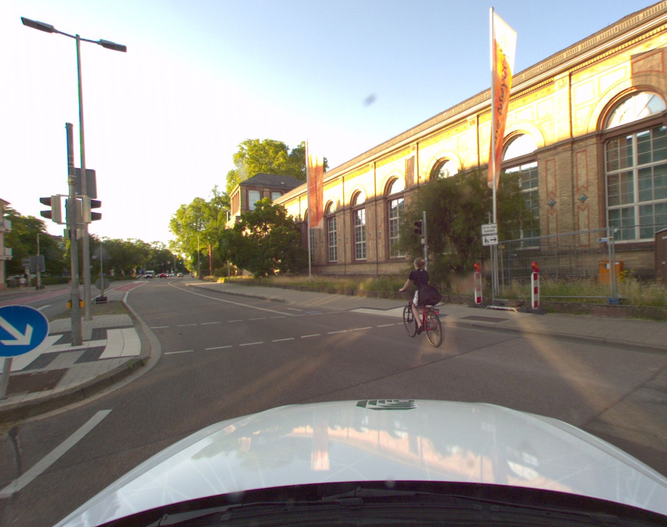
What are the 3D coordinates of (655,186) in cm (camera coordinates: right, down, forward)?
(1185, -282, 1157)

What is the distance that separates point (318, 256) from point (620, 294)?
95.6ft

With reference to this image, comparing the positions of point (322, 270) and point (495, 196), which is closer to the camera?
point (495, 196)

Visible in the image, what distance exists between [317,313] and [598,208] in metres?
11.9

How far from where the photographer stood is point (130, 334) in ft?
31.3

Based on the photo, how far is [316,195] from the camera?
80.5 feet

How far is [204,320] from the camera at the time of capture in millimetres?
12019

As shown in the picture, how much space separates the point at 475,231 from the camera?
13190 mm

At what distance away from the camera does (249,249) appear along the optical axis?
122 feet

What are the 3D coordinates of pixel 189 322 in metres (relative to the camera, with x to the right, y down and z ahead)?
(-4.36, 1.80, 11.66)

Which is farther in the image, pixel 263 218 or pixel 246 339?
pixel 263 218

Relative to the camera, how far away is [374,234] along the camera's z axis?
27240 millimetres

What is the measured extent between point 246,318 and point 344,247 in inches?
778

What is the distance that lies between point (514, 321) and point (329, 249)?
26.9 metres

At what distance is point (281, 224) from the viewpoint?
37330mm

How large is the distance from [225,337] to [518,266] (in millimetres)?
11270

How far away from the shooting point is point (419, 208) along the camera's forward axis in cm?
1410

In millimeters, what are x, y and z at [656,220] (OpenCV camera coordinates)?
(11872, -1549, 11548)

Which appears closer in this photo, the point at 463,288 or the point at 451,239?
the point at 463,288

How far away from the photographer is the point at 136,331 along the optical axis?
1005 centimetres

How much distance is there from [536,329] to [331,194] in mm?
27746

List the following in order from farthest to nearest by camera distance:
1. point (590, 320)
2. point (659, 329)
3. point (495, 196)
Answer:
point (495, 196) > point (590, 320) > point (659, 329)

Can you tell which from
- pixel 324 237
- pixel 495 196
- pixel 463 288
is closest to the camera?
pixel 495 196
